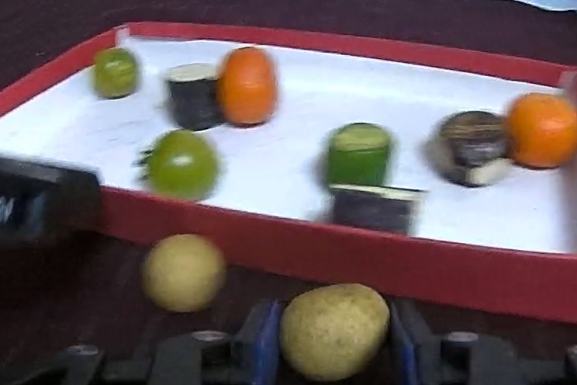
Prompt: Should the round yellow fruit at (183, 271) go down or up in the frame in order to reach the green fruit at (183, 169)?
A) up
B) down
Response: A)

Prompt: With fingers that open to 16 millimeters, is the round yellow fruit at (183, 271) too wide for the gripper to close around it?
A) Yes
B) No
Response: A)

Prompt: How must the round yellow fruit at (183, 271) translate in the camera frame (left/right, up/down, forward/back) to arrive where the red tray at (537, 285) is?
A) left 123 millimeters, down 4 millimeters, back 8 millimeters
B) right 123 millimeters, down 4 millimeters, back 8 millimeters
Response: B)

